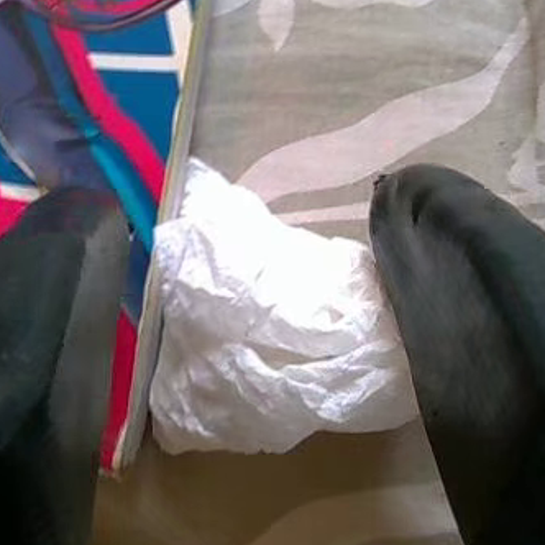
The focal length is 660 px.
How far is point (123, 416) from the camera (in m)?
0.114
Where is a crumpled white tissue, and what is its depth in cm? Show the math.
Pixel: (274, 319)
Edges: (163, 306), (386, 306)
Span in pixels = 386 − 163 = 223 px
Physical span ≈ 3.6 cm
Depth = focal length × physical span ÷ span in pixels = 660 × 3.6 ÷ 223 = 10.7 cm
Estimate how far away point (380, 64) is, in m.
0.124
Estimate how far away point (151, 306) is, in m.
0.111
